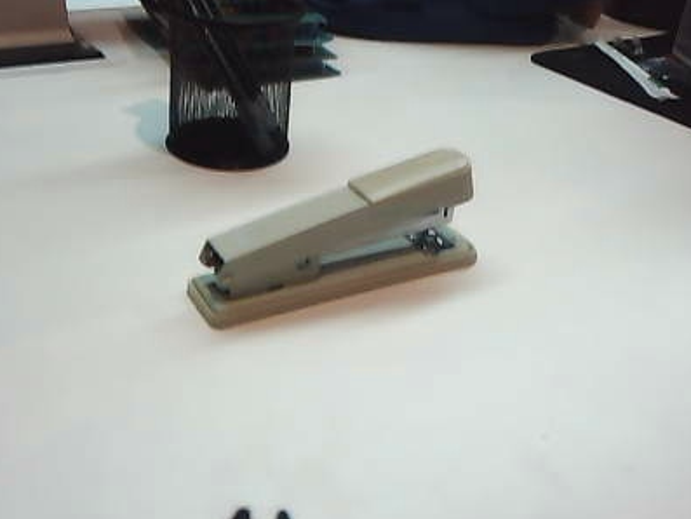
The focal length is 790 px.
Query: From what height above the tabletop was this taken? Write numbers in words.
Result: Twenty-three centimetres.
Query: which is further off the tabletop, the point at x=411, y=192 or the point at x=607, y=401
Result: The point at x=411, y=192.
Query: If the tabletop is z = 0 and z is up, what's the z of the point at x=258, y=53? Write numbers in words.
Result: Seven centimetres.
